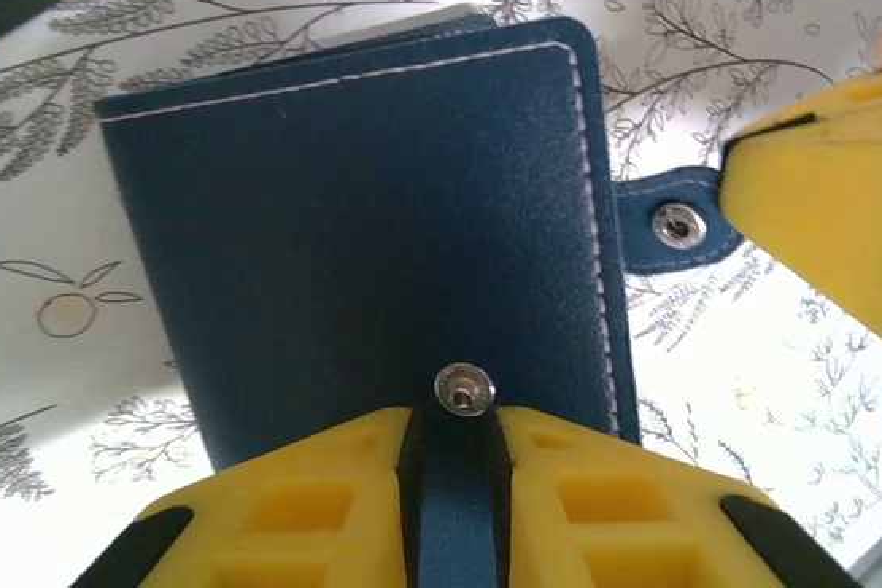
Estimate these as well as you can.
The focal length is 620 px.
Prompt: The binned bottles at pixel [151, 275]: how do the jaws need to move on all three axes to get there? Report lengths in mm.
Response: Binned bottles not found.

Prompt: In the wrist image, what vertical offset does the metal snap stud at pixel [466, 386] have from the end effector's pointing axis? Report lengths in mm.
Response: 6 up

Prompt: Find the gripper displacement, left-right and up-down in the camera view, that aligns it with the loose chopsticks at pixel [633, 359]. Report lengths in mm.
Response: Not found.

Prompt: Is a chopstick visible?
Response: No.

